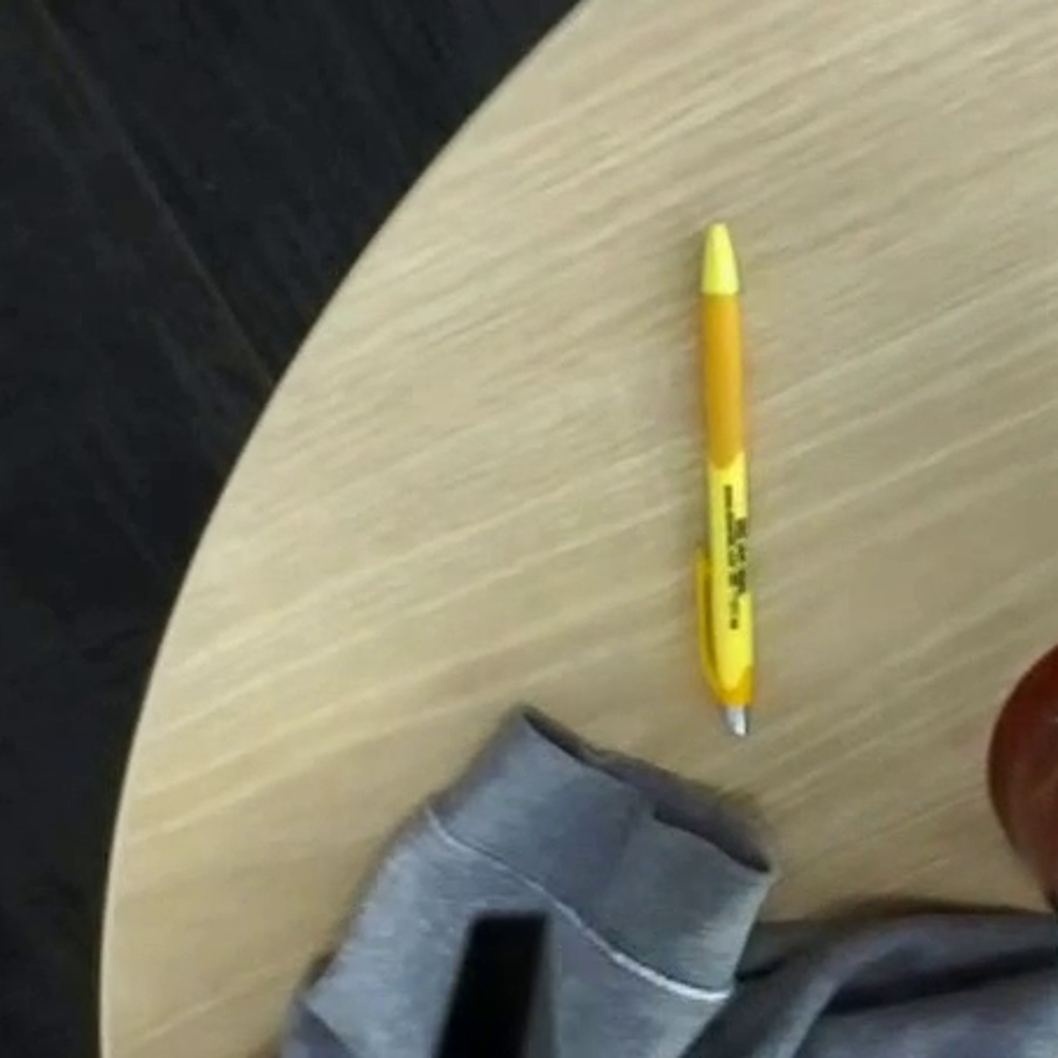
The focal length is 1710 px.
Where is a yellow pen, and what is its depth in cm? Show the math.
Location: (721, 572)
Edges: (710, 229), (729, 728)
Apparent size = √((729 − 710)² + (728 − 229)²) = 499 px
Actual size ≈ 13.5 cm
Depth = focal length × actual size / apparent size = 1710 × 13.5 / 499 = 46.3 cm
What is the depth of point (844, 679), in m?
0.486
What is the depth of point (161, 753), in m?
0.478
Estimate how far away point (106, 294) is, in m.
1.061
